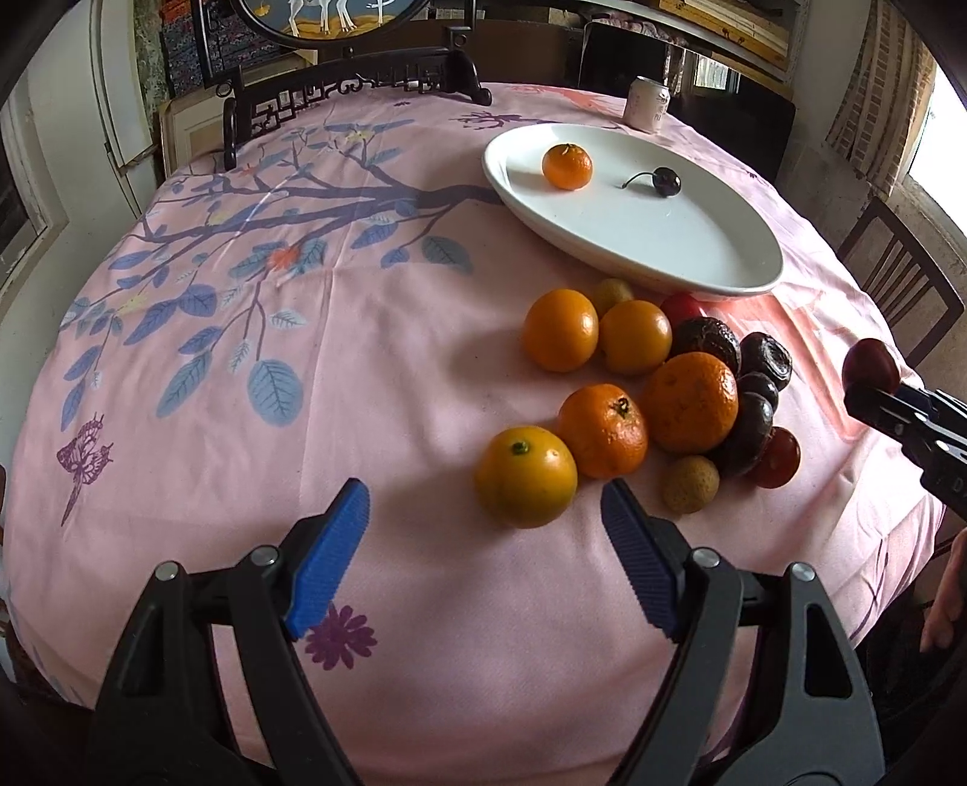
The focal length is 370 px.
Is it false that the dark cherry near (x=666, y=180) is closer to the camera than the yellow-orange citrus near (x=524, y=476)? yes
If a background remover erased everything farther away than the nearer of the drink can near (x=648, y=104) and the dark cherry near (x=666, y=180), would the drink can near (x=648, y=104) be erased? yes
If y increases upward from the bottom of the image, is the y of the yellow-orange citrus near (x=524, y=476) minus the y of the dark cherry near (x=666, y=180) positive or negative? negative
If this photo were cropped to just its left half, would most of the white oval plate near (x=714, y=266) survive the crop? no
